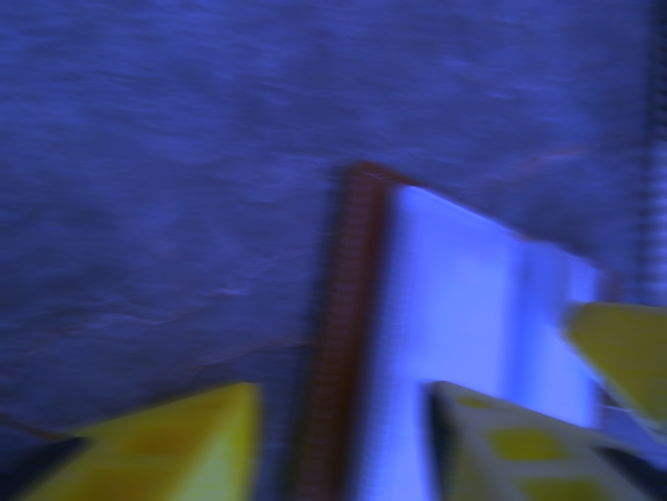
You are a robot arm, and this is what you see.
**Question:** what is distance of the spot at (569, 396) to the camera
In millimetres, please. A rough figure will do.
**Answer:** 147

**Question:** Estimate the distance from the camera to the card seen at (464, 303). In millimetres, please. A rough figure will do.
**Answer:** 119

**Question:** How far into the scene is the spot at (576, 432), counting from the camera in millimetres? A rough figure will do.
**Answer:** 66

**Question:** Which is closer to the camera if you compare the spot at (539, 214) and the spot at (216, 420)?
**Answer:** spot at (216, 420)

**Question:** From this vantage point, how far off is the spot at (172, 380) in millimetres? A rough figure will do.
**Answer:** 87

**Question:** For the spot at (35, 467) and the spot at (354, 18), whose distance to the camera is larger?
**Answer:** spot at (354, 18)

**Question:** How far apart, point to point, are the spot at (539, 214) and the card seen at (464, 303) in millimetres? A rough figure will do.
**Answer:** 76

